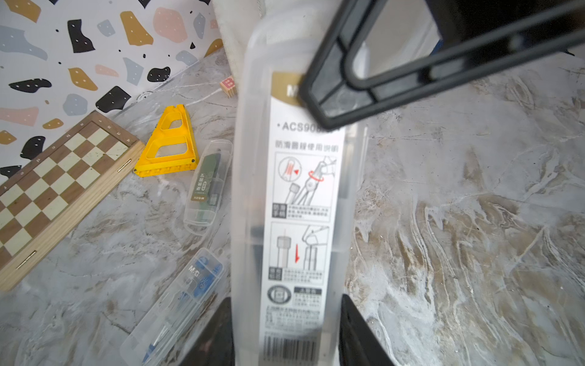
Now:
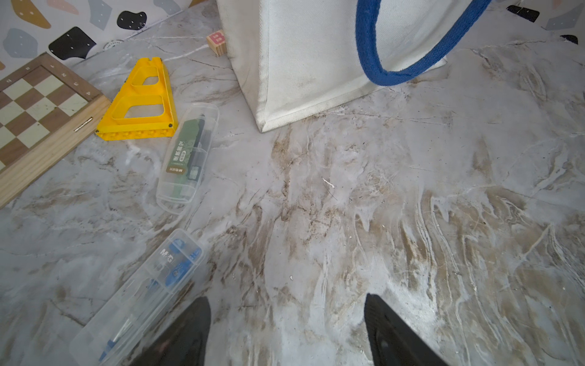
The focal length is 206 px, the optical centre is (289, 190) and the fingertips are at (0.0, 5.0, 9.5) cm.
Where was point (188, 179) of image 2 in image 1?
[209, 205]
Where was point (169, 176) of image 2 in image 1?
[194, 204]
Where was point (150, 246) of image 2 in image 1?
[180, 264]
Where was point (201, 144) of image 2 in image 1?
[218, 174]
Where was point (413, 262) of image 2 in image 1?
[410, 268]
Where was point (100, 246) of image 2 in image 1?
[139, 266]
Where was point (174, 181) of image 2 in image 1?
[197, 207]
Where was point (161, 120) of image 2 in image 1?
[186, 157]
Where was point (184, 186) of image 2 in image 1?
[206, 211]
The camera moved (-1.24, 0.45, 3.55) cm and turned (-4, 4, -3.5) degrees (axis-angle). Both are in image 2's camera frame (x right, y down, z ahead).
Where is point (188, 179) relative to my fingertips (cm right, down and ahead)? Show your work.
Same point in image 1: (209, 205)
Lens distortion: small
Without the rotation = (209, 205) rotated by (4, -4, 3.5) degrees = (192, 185)
Shift in y = 185 - 179 = 6 px, too small to triangulate
Depth by eye ≈ 23.1 cm
Right of the camera = (x - centre x) × depth / focal length = (188 - 289) × 23.1 / 206 = -11.3 cm
Down from the camera = (y - centre y) × depth / focal length = (179 - 190) × 23.1 / 206 = -1.2 cm
From the fingertips = (right, down, depth) - fingertips = (-11.3, -1.2, 23.1) - (0.0, 5.0, 9.5) = (-11.3, -6.2, 13.6) cm
Would closing now pinch that exact spot? no
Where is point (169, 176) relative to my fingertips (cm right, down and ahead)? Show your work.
Same point in image 1: (194, 204)
Lens distortion: small
Without the rotation = (194, 204) rotated by (4, -4, 3.5) degrees = (176, 183)
Shift in x = 176 - 169 = 7 px, too small to triangulate
Depth by eye ≈ 23.0 cm
Right of the camera ≈ -13.3 cm
Down from the camera ≈ -1.4 cm
From the fingertips = (right, down, depth) - fingertips = (-13.3, -1.4, 23.0) - (0.0, 5.0, 9.5) = (-13.3, -6.4, 13.5) cm
Would closing now pinch that exact spot? no
